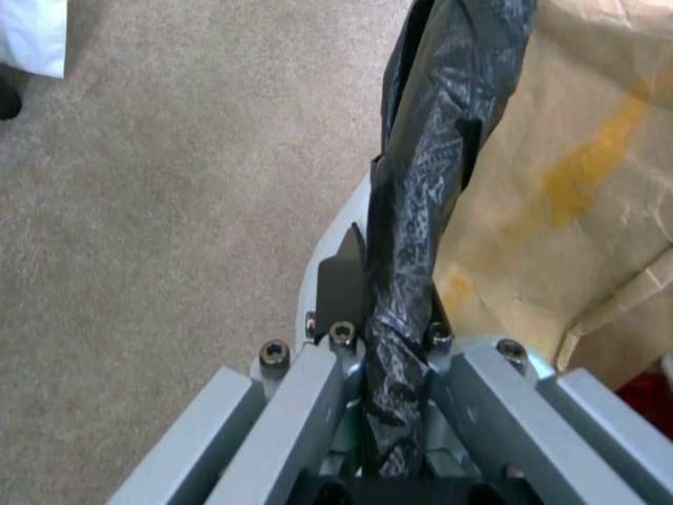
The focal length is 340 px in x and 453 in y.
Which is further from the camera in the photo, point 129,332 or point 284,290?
point 284,290

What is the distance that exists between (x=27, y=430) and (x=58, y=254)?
0.12 metres

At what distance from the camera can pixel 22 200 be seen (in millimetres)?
319

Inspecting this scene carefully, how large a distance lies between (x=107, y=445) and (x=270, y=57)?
371 millimetres

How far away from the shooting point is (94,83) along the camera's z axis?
1.162 ft

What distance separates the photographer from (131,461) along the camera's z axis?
0.33 metres

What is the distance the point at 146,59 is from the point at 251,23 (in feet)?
0.43

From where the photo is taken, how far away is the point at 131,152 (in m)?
0.36

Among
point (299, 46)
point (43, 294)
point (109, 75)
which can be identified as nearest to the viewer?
point (43, 294)

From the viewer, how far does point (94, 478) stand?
1.037 ft

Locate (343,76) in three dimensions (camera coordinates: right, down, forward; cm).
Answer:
(1.1, -18.3, 48.1)

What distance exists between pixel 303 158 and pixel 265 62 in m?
0.10

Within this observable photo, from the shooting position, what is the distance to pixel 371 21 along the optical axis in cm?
51.1

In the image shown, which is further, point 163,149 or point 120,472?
point 163,149

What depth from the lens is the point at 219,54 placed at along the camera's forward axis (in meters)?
0.41

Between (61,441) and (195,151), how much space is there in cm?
24.7

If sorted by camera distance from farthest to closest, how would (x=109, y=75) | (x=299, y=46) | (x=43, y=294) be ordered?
(x=299, y=46)
(x=109, y=75)
(x=43, y=294)

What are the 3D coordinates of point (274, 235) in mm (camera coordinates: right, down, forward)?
(-75, -14, 416)

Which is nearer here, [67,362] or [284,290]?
[67,362]

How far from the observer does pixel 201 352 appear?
36.8 centimetres

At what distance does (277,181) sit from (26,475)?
31.8cm

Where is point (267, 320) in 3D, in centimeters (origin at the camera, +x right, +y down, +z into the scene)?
(-8.0, 6.2, 40.2)

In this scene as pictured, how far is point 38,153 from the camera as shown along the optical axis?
328 mm
